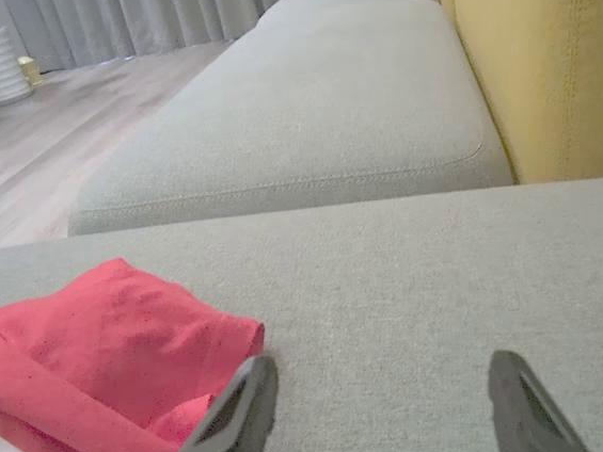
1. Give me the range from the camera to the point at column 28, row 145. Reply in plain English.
The camera is 98.8 inches from the point at column 28, row 145.
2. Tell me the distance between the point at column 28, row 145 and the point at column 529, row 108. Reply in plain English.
94.5 inches
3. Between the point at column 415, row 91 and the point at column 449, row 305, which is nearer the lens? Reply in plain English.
I'd say the point at column 449, row 305.
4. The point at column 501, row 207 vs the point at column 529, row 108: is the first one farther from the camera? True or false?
False
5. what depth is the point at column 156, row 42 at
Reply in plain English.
157.3 inches.
